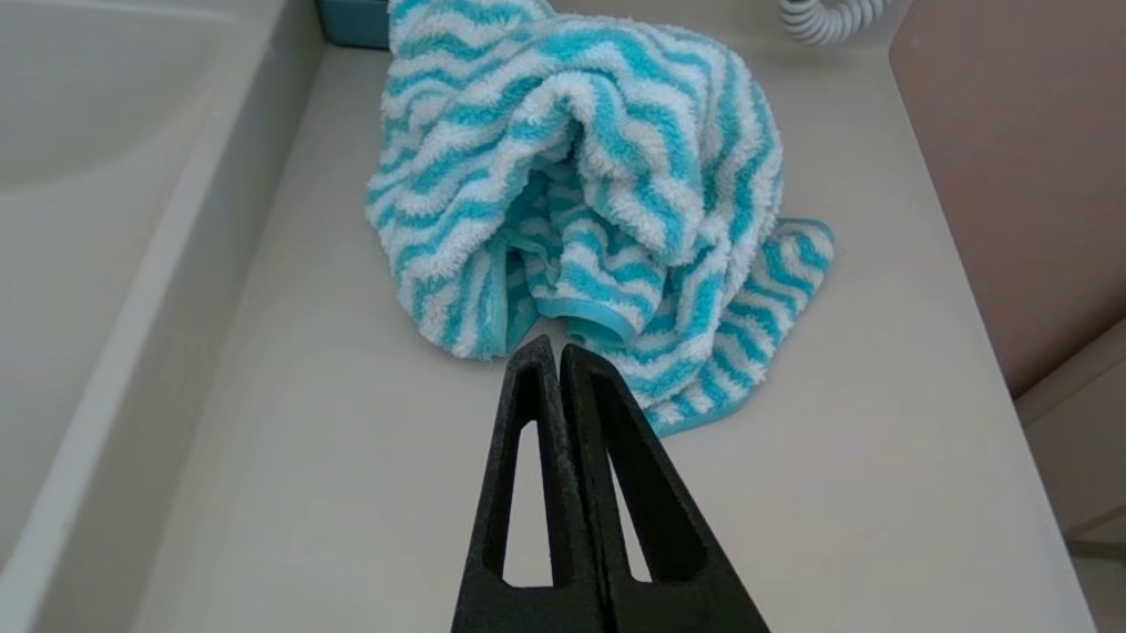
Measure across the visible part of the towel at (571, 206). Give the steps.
Actual size ≈ 22.7 cm
Edge pixels: (380, 157), (825, 271)
Size in the image = √((825 - 380)² + (271 - 157)²) = 459 px
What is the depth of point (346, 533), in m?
0.294
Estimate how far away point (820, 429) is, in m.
0.325
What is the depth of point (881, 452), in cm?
32.1
